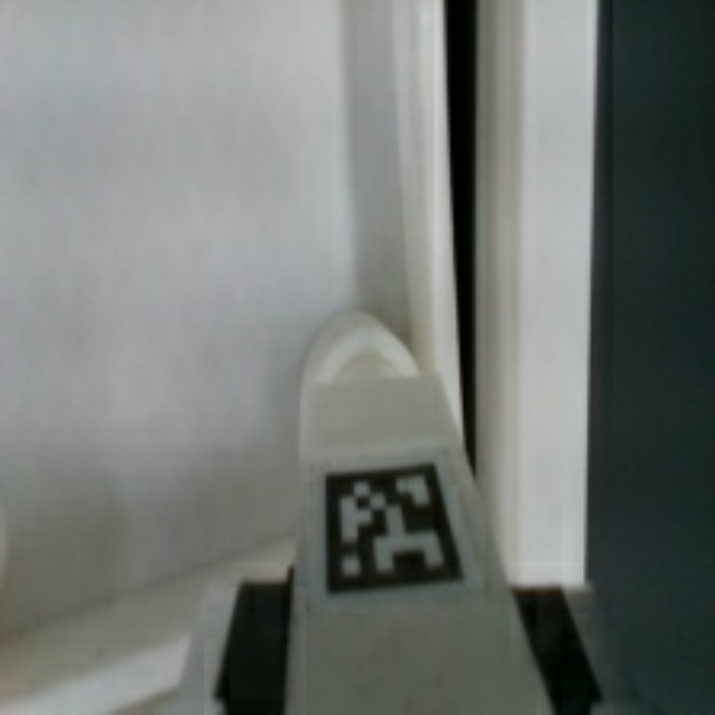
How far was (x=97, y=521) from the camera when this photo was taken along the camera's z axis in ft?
0.483

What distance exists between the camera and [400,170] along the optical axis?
0.155m

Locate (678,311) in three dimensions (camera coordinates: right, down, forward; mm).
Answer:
(112, -8, 179)

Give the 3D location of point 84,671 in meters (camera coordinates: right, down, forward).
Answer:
(-0.070, 0.045, 0.127)

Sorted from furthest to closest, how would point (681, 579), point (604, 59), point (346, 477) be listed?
point (681, 579) → point (604, 59) → point (346, 477)

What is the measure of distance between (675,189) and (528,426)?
0.269ft

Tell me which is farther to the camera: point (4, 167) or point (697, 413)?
point (697, 413)

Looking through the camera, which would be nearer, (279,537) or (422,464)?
(422,464)

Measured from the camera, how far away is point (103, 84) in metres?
0.138

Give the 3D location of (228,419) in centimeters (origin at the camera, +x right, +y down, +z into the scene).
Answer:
(-4.0, 1.1, 15.1)

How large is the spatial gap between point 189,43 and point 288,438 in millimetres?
70

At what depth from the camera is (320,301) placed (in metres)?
0.154

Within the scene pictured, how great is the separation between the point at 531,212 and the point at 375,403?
2.69 inches

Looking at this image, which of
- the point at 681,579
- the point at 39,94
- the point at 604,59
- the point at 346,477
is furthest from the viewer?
the point at 681,579

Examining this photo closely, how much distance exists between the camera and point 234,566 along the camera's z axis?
0.154 metres

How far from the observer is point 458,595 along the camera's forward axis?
66mm

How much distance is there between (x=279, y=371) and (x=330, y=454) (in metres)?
0.073

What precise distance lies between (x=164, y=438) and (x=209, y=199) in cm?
4.2

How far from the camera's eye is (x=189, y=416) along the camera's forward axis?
149 millimetres

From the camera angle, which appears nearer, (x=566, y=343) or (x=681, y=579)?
(x=566, y=343)

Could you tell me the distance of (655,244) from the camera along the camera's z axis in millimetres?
175

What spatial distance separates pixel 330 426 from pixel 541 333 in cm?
7.7

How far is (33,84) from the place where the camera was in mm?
135
